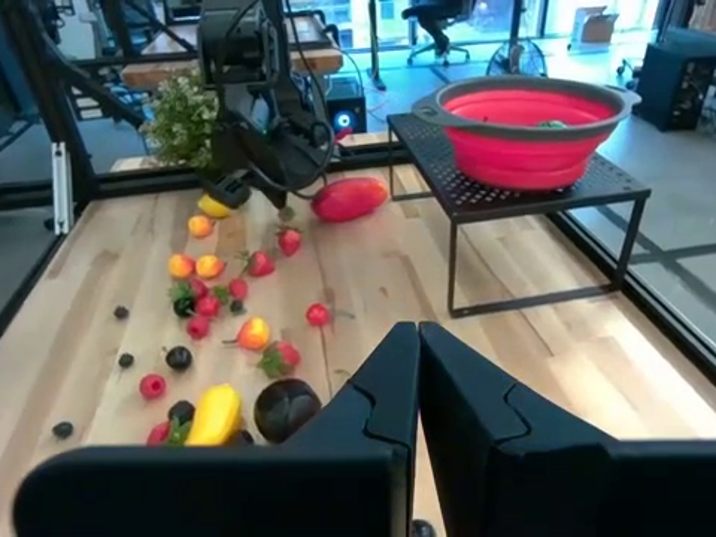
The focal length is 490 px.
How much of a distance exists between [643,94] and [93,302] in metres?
3.625

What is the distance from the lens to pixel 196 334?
21.21 inches

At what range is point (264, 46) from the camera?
0.510 meters

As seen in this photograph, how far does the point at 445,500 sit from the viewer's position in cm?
8.1

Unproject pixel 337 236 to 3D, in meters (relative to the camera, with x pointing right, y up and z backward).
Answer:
(-0.029, 0.046, -0.707)

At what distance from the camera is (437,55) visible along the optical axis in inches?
171.28

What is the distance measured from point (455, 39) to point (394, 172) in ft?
13.757

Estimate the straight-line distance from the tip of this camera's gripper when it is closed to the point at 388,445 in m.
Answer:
0.053

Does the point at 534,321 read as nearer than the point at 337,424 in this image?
No

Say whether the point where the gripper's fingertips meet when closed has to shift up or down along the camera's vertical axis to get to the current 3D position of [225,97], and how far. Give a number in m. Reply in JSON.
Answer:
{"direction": "up", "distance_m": 0.193}

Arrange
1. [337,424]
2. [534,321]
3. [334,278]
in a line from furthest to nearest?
1. [334,278]
2. [534,321]
3. [337,424]

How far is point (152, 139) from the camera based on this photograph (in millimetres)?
701

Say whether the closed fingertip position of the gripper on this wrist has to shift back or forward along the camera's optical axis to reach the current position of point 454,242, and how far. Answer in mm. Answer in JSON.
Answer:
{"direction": "forward", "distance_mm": 384}

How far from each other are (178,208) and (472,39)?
4.411 metres

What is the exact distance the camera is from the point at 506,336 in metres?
0.515

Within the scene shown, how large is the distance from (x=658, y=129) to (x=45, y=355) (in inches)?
144.67

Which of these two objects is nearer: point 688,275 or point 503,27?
point 688,275

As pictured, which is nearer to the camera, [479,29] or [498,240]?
[498,240]

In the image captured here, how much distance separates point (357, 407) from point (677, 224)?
2628mm

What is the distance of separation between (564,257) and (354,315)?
29.4 cm

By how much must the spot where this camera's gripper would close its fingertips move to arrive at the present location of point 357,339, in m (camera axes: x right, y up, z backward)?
(-0.015, -0.058, -0.417)

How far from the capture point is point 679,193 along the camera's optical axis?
244.6cm

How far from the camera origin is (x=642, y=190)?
486 millimetres

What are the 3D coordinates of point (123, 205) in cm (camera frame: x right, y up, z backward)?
(-39.6, 10.7, -83.4)

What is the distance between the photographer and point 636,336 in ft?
1.647

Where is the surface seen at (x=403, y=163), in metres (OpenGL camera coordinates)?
(0.086, 0.196, -0.906)

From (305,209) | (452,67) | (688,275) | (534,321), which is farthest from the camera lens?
(452,67)
